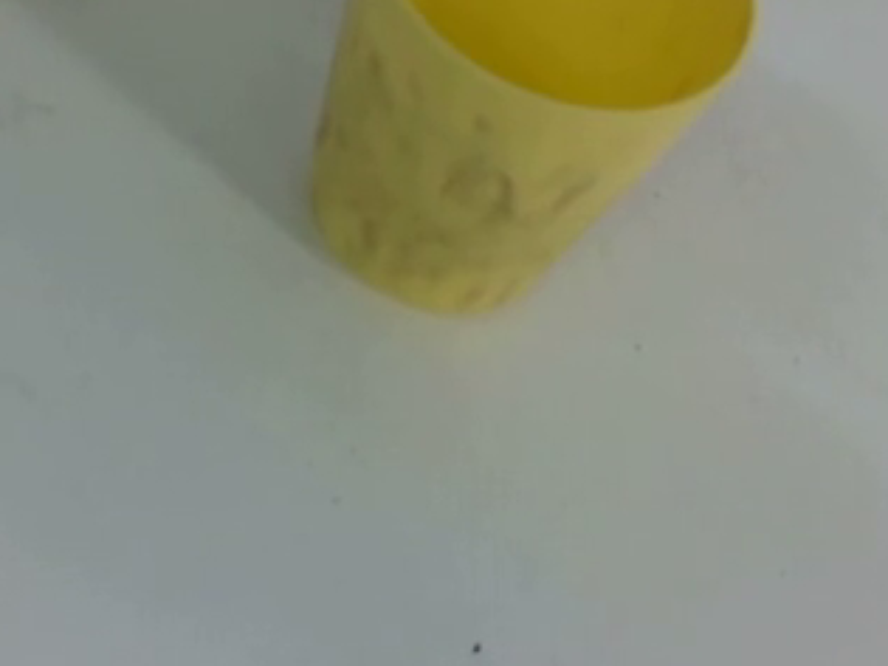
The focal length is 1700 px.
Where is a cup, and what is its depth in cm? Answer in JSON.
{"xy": [551, 4], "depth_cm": 36.9}
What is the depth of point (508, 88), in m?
0.301
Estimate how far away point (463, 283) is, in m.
0.361
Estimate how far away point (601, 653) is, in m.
0.345
